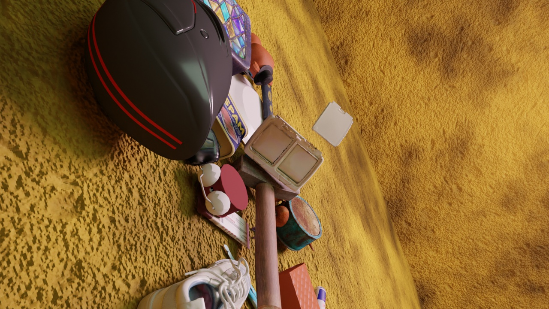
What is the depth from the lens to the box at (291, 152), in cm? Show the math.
Edge pixels: (333, 101), (271, 175)
Real size parallel to the image plane ≈ 18.3 cm
Apparent size = √((333 − 271)² + (175 − 101)²) = 97 px
Focal length ≈ 390 px
Distance from the camera = focal length × real size ÷ apparent size = 390 × 18.3 ÷ 97 = 73.6 cm
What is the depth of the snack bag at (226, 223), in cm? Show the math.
Edge pixels: (197, 198), (250, 237)
Real size parallel to the image plane ≈ 11.7 cm
Apparent size = √((250 − 197)² + (237 − 198)²) = 66 px
Distance from the camera = focal length × real size ÷ apparent size = 390 × 11.7 ÷ 66 = 69.1 cm
